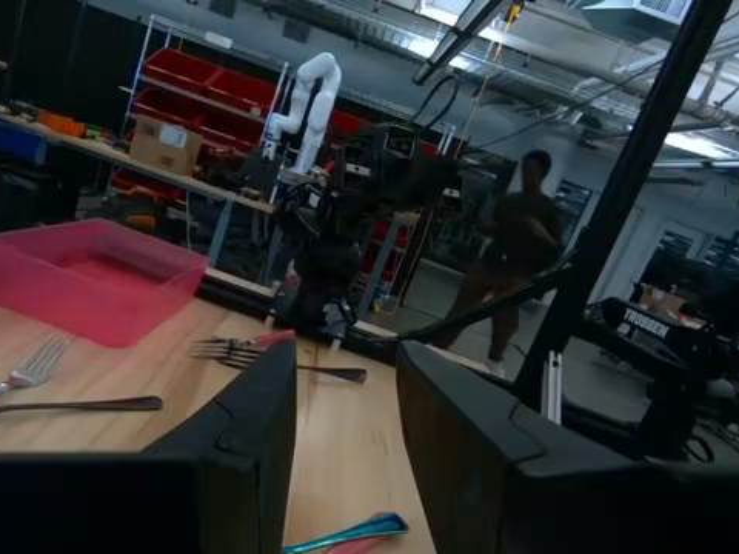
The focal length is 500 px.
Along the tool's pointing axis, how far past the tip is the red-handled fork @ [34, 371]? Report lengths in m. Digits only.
0.291
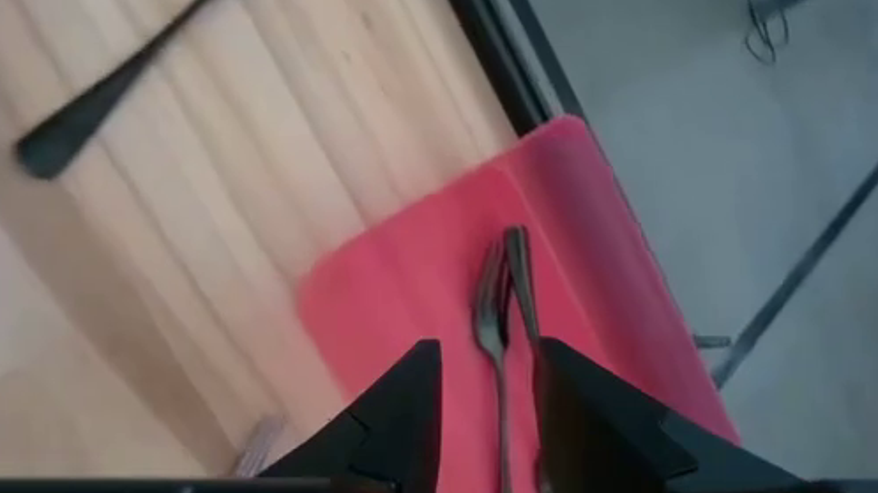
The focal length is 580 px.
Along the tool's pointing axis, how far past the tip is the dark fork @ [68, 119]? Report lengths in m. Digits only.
0.156
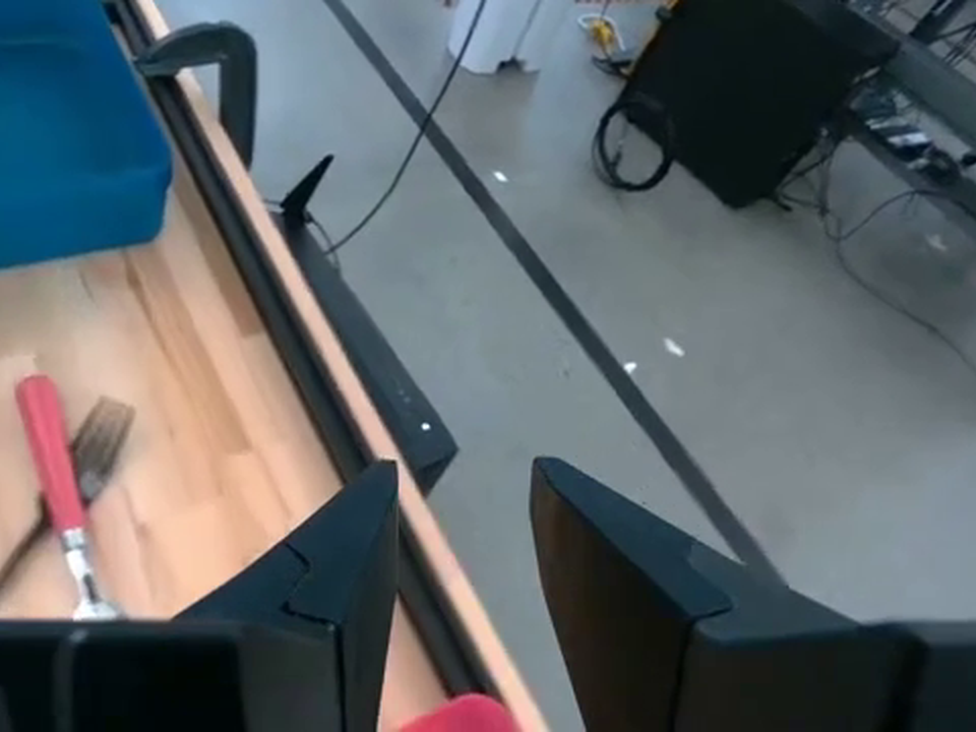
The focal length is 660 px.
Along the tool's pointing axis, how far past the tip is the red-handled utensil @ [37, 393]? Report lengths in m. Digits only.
0.233
